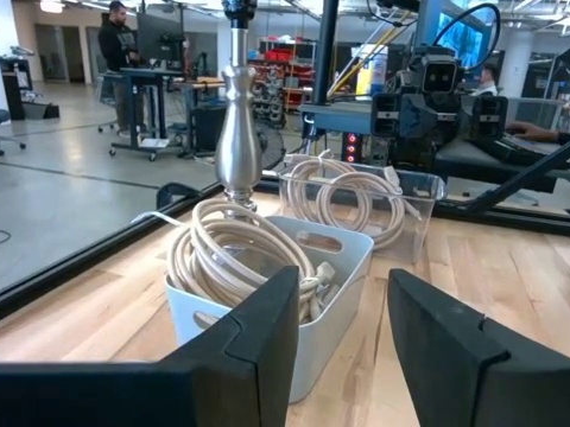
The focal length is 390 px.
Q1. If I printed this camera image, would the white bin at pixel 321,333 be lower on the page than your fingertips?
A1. Yes.

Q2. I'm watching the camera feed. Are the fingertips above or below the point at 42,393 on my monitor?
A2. The fingertips appear above the point at 42,393 in the image.

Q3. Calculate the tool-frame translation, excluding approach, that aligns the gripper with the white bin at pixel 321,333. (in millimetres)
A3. Go 2 mm to the left and 128 mm down.

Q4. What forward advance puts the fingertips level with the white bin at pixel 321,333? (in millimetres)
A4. 150 mm more.

